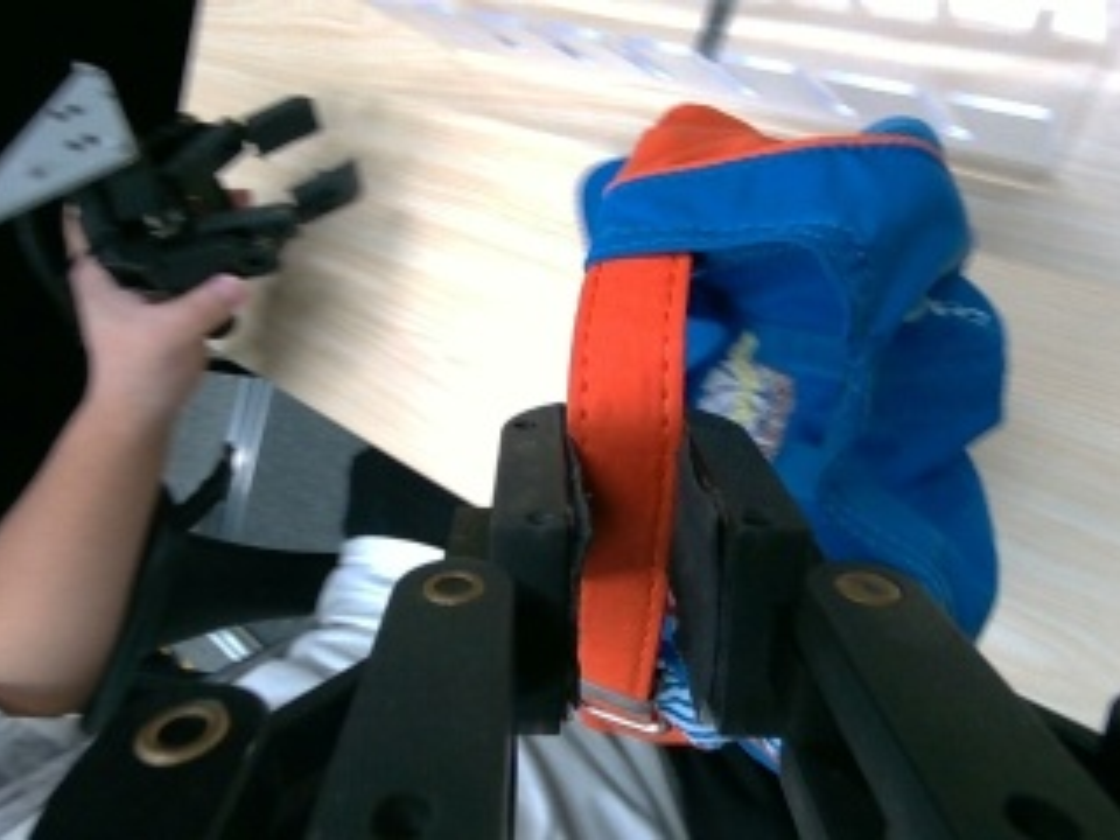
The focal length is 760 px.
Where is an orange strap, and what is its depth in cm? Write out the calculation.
Pixel: (631, 302)
Edges: (610, 724), (631, 259)
Size in pixels = √((631 − 610)² + (724 − 259)²) = 465 px
Real size ≈ 7.4 cm
Depth = focal length × real size / size in pixels = 760 × 7.4 / 465 = 12.1 cm
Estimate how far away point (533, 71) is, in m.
0.378
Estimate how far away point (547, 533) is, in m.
0.077
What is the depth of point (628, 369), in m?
0.106
